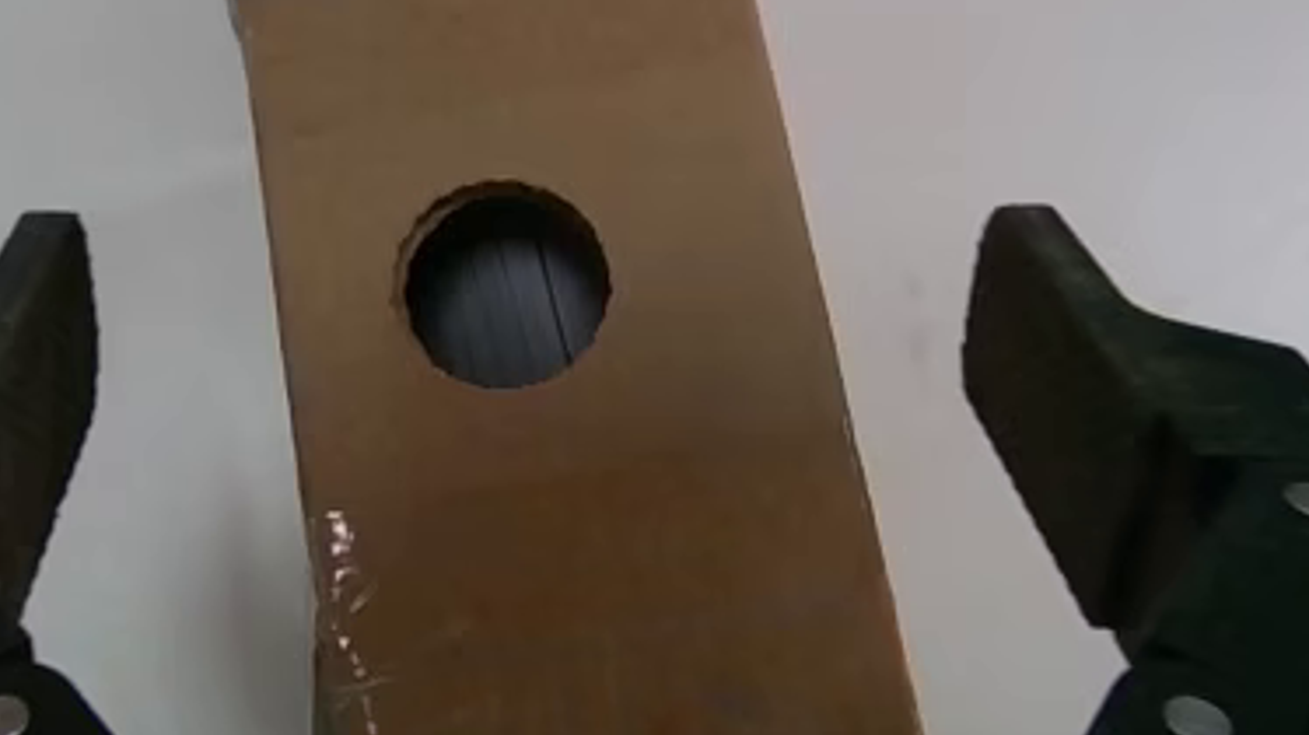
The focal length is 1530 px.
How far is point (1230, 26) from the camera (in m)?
0.41
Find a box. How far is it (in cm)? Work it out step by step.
Pixel: (614, 715)
Edge pixels: (272, 243), (793, 177)
Span in pixels = sqrt((793 - 272)^2 + (243 - 177)^2) = 525 px
Actual span ≈ 4.9 cm
Depth = focal length * actual span / span in pixels = 1530 * 4.9 / 525 = 14.3 cm
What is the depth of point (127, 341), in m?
0.39
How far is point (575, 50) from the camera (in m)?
0.15
